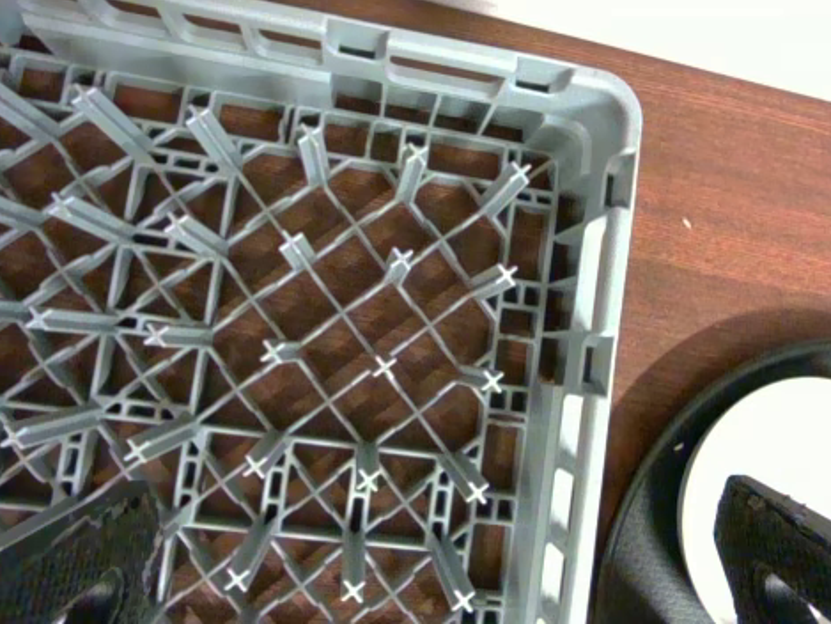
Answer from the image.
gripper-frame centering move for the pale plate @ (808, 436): Right by 25.2 centimetres, down by 18.2 centimetres.
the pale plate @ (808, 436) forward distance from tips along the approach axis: 24.3 centimetres.
